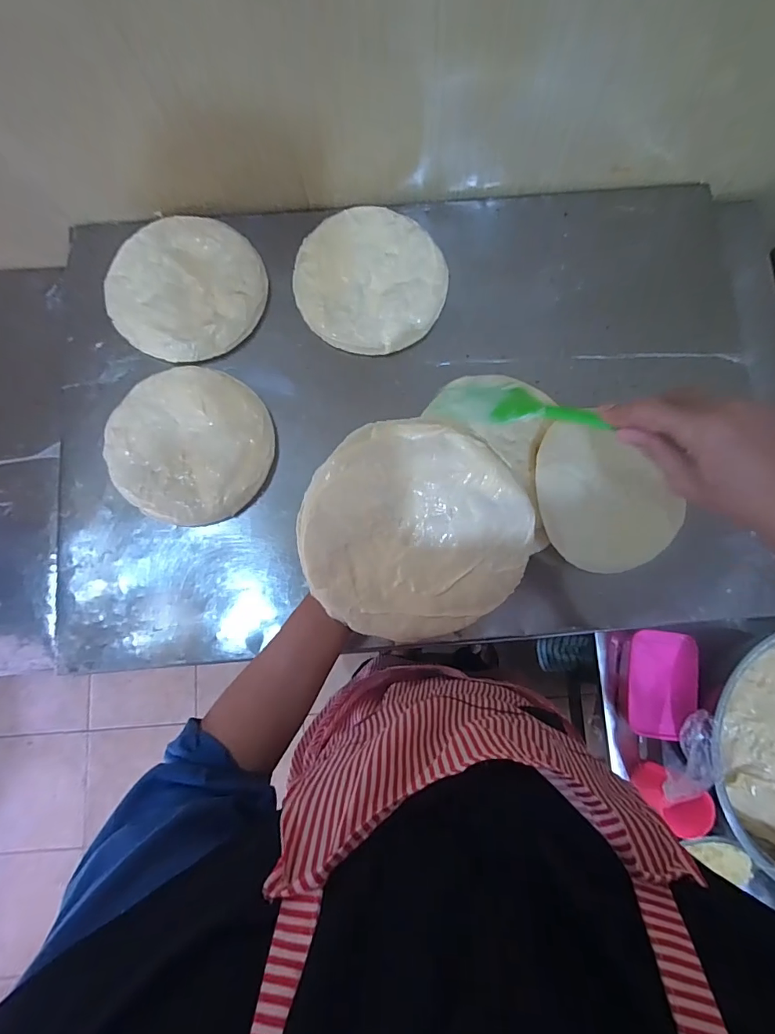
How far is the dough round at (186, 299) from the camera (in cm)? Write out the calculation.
Edge pixels: (104, 290), (268, 290)
Real size: about 21.8 cm
Size in pixels = 268 - 104 = 164 px
Focal length: about 450 px
Depth = focal length * real size / size in pixels = 450 * 21.8 / 164 = 59.8 cm
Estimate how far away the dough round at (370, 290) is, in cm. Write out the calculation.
Edge pixels: (291, 283), (449, 283)
Real size: about 21.2 cm
Size in pixels = 449 - 291 = 158 px
Depth = focal length * real size / size in pixels = 450 * 21.2 / 158 = 60.4 cm
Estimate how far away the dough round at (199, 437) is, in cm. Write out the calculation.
Edge pixels: (103, 446), (276, 446)
Real size: about 21.8 cm
Size in pixels = 276 - 103 = 173 px
Depth = focal length * real size / size in pixels = 450 * 21.8 / 173 = 56.7 cm
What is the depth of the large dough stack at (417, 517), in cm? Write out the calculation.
Edge pixels: (296, 530), (537, 530)
Real size: about 21.0 cm
Size in pixels = 537 - 296 = 241 px
Depth = focal length * real size / size in pixels = 450 * 21.0 / 241 = 39.2 cm
